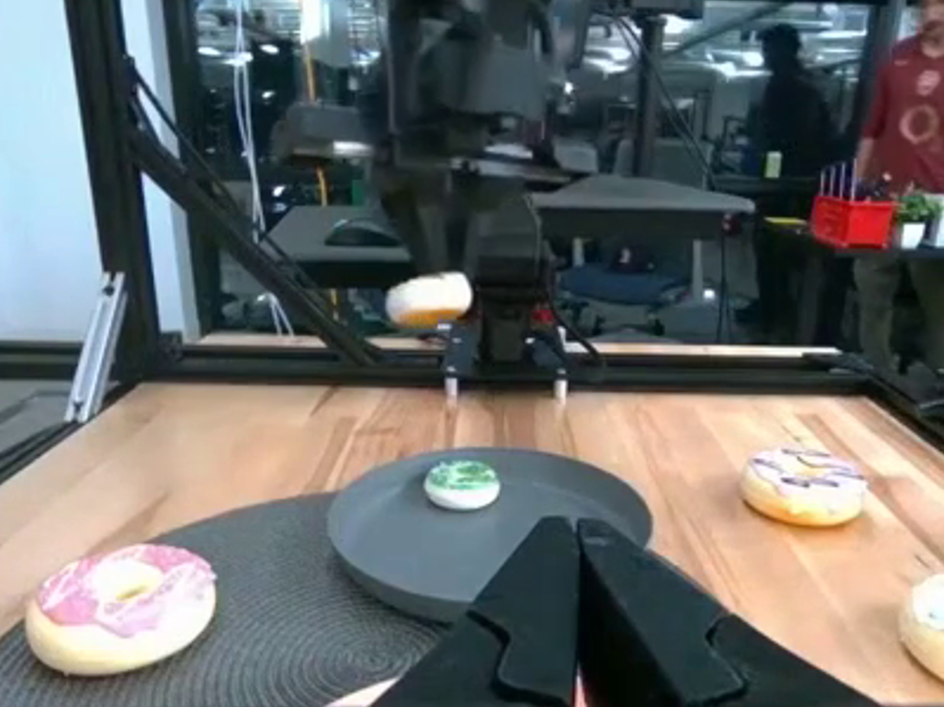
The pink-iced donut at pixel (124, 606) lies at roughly thirty-six centimetres from the camera.
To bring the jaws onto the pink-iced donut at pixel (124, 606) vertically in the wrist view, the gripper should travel fifteen centimetres down.
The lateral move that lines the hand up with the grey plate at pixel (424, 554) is six centimetres to the left.
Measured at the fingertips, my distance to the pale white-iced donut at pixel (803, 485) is forty-four centimetres.
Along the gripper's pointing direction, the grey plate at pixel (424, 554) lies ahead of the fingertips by thirty centimetres.
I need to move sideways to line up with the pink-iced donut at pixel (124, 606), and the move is nineteen centimetres to the left.
